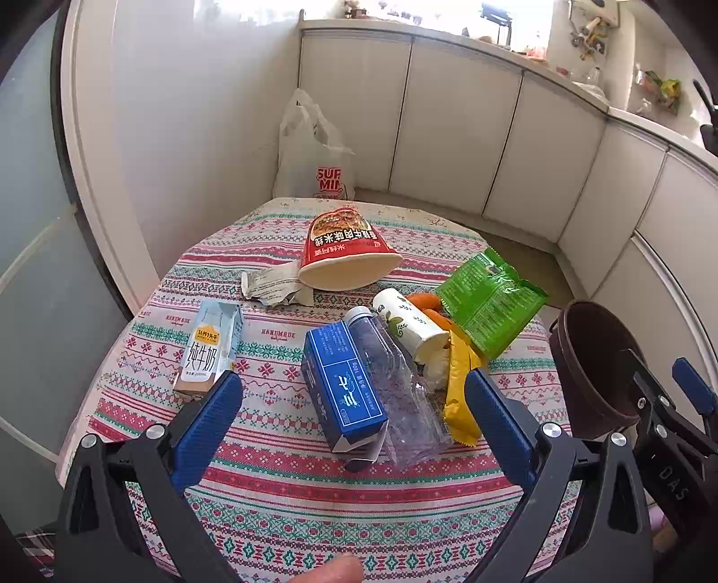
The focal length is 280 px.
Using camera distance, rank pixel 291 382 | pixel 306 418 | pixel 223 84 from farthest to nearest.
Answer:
pixel 223 84, pixel 291 382, pixel 306 418

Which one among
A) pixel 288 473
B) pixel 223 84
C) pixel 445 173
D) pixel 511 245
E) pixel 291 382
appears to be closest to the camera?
pixel 288 473

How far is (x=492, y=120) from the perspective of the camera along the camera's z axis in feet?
2.513

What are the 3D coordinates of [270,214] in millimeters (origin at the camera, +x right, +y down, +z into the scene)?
(-171, -170, 534)

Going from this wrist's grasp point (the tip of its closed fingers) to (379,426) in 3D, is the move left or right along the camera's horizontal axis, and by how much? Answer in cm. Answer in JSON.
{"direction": "right", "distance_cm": 2.2}

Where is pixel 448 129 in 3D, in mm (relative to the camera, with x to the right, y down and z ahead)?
(350, -613, 839)

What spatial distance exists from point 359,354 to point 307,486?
0.138 metres

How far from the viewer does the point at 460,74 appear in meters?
0.677

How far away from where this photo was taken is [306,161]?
834 mm

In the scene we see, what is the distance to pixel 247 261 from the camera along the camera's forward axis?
415mm

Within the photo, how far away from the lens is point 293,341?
321 millimetres

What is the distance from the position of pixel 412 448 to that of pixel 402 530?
90 mm

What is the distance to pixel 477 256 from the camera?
361 millimetres

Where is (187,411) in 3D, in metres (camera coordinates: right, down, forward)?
(-0.056, 0.039, 0.076)

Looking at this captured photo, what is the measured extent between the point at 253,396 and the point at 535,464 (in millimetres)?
269

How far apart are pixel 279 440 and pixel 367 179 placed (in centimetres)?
103.5

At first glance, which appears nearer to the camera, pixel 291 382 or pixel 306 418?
pixel 306 418

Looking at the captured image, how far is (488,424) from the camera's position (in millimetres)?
86

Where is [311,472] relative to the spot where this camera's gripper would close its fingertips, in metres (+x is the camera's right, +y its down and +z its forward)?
(-0.039, 0.128, 0.087)

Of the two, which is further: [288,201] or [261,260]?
[288,201]

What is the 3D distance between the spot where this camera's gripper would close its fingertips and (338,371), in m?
0.113

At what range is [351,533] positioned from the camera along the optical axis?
0.176 meters

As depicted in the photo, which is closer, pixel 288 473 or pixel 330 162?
pixel 288 473

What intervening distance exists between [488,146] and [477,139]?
2.08 inches

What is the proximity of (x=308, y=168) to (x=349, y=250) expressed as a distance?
0.636 meters

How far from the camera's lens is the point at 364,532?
17.9cm

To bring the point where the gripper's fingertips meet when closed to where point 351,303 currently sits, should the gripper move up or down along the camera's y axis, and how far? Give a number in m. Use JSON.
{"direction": "up", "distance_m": 0.025}
